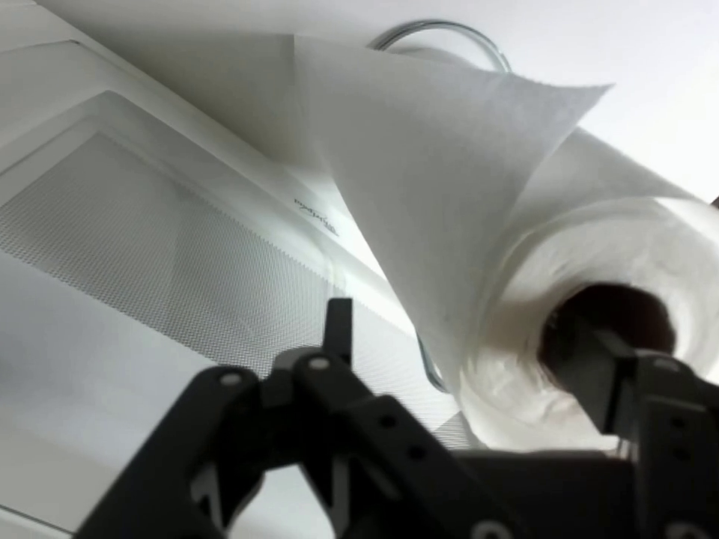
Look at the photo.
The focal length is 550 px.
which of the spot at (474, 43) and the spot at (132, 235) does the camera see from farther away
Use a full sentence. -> Ranking the spot at (474, 43) and the spot at (132, 235) by depth, the farther comes out as the spot at (474, 43).
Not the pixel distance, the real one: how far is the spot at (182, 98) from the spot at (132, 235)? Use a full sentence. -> The spot at (132, 235) lies at a distance from the spot at (182, 98) of about 158 mm.
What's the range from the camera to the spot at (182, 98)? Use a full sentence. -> The spot at (182, 98) has a depth from the camera of 387 mm.
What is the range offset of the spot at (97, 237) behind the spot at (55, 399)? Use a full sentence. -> Along the optical axis, the spot at (97, 237) is offset behind the spot at (55, 399) by 99 mm.
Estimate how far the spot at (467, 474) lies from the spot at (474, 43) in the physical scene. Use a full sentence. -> The vector from the spot at (474, 43) to the spot at (467, 474) has a length of 372 mm.
